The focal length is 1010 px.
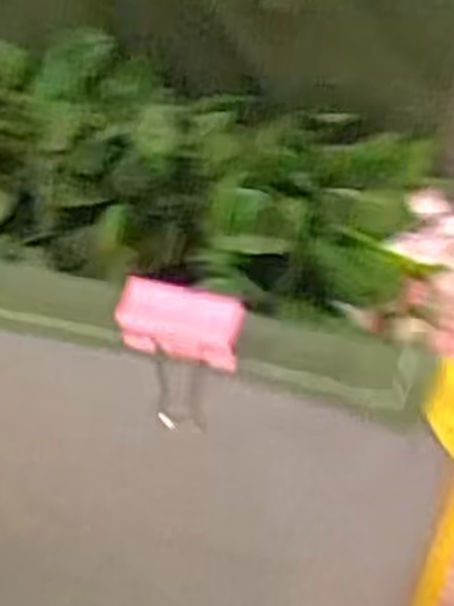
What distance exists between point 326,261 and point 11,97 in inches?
10.09

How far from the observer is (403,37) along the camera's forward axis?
64.4cm

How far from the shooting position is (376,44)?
2.139ft

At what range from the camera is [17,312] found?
0.989 feet

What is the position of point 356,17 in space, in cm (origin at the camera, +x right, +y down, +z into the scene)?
(8.1, -18.0, 64.0)

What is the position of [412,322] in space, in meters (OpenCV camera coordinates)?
(0.099, 0.010, 0.547)

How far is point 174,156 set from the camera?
1.983 ft

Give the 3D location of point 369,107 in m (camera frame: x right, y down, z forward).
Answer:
(0.096, -0.131, 0.681)

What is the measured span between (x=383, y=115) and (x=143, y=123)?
0.168 m

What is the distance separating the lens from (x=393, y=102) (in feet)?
2.215

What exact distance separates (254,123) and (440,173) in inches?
5.59

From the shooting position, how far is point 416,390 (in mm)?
276

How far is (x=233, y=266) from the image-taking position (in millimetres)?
561

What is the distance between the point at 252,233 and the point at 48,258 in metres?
0.124

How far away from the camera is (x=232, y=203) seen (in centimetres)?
57.6

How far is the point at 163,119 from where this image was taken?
2.041 feet

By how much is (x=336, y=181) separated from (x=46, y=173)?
0.182 meters

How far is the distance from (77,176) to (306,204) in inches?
5.82
